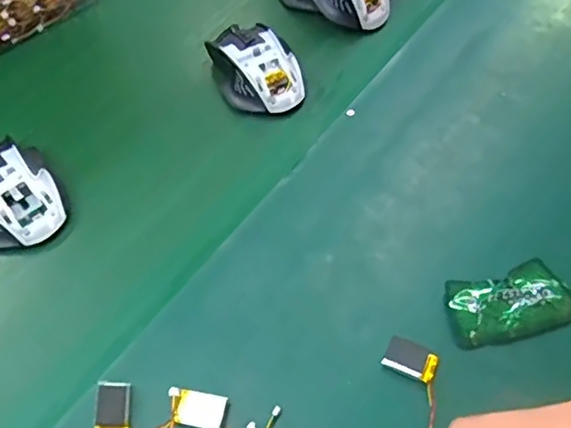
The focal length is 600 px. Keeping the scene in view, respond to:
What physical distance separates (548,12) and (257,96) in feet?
1.032

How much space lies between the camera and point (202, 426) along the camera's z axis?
359mm

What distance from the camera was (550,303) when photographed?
1.284 ft

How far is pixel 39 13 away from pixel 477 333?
1.756 ft

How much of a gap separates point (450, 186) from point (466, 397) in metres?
0.169

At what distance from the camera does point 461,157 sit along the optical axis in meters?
0.486

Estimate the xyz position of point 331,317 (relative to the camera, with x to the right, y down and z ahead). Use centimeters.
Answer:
(3.1, 7.0, 40.2)

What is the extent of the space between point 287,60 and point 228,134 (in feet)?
0.283

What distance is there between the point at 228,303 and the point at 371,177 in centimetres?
15.8

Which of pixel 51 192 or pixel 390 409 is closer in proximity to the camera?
pixel 390 409

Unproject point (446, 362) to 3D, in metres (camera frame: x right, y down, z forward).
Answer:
(0.103, 0.095, 0.377)

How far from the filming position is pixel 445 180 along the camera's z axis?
46.9 centimetres

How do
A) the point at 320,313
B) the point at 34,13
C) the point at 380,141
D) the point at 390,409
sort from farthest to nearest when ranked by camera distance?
the point at 34,13 > the point at 380,141 > the point at 320,313 > the point at 390,409

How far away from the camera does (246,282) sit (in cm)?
41.9

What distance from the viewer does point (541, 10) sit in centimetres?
59.8

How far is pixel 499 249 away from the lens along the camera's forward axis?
1.395ft

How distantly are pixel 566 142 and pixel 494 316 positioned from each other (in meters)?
0.184

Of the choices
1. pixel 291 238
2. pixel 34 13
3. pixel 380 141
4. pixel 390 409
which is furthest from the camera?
pixel 34 13

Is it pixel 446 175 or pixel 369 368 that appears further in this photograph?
pixel 446 175

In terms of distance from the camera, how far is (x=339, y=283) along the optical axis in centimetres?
41.9

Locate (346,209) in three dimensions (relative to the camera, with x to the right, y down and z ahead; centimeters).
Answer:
(4.7, -0.3, 46.1)

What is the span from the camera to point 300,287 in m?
0.418

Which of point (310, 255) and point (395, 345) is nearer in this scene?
point (395, 345)
